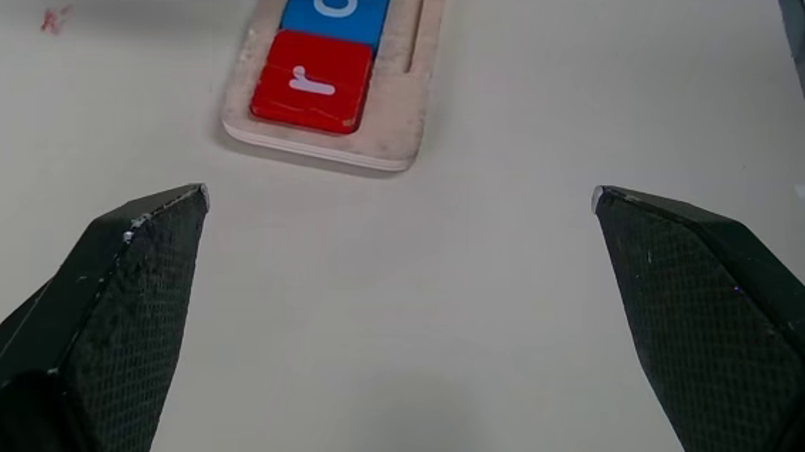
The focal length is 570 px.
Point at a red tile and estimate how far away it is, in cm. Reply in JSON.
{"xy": [312, 86], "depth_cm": 16.4}
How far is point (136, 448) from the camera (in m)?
0.07
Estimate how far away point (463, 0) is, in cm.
19.5
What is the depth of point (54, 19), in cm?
17.7
